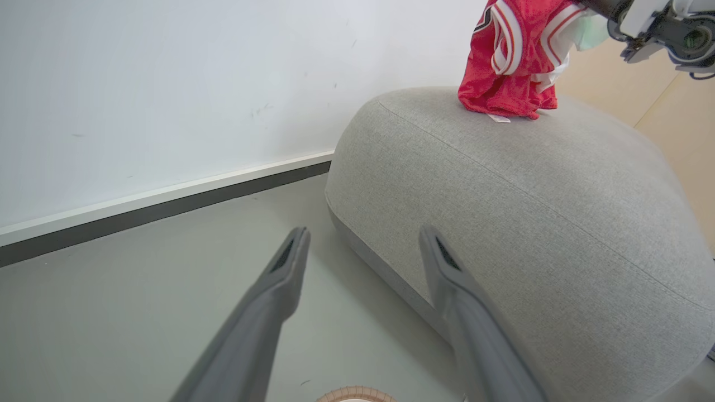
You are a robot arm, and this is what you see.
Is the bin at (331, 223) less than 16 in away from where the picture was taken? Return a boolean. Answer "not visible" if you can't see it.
not visible

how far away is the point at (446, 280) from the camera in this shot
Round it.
about 3 in

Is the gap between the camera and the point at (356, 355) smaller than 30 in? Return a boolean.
true

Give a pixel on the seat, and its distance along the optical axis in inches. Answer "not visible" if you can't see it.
(530, 223), 12 in

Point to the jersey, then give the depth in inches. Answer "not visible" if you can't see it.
(503, 72), 15 in

